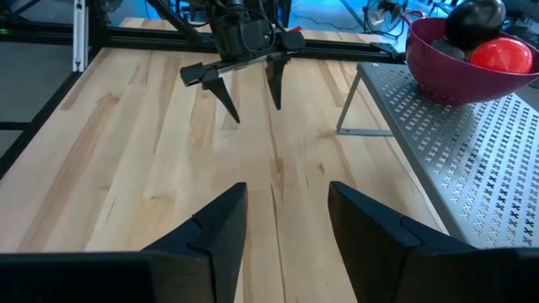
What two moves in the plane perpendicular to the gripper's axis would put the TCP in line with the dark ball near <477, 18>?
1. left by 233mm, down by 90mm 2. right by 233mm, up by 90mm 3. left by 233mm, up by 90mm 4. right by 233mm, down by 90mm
2. right by 233mm, up by 90mm

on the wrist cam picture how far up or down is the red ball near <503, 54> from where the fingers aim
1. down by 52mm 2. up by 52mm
2. up by 52mm

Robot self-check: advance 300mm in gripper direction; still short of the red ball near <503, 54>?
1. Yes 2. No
2. No

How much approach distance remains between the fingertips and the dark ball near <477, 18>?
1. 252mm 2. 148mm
1. 252mm

